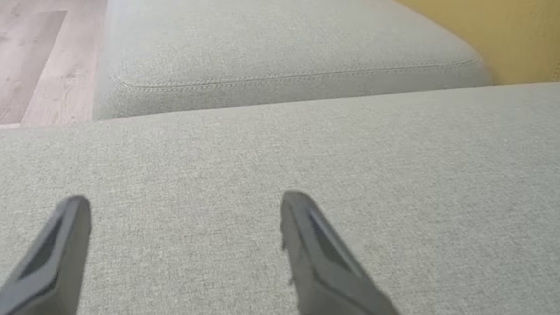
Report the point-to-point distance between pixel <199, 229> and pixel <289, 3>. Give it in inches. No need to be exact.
Approximately 24 inches.
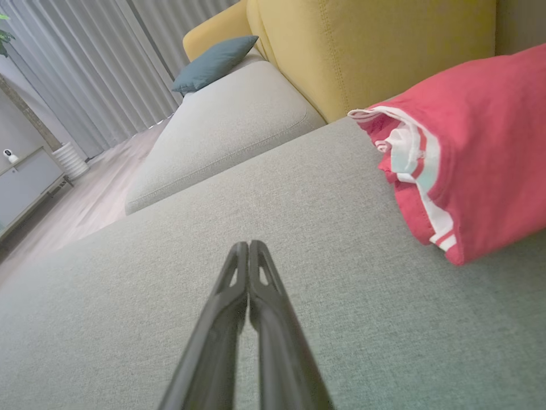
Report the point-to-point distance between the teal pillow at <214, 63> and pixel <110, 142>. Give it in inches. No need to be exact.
Approximately 116 inches.
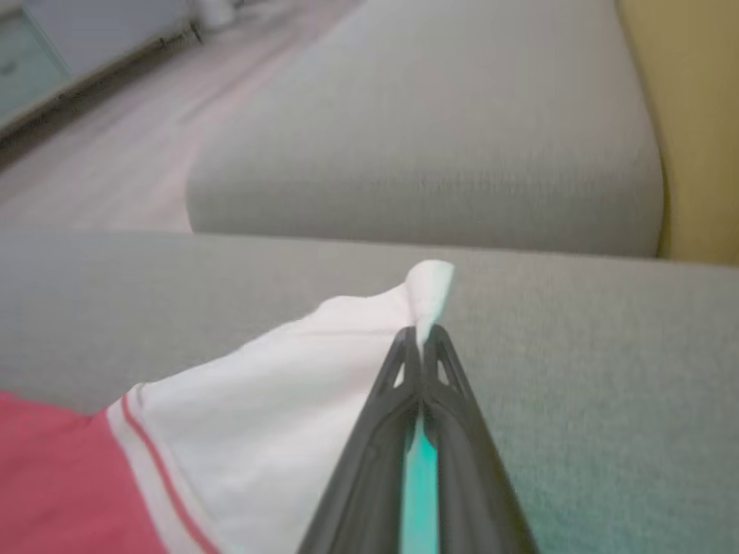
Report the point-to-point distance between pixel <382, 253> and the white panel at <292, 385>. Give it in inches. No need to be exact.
Approximately 5 inches.
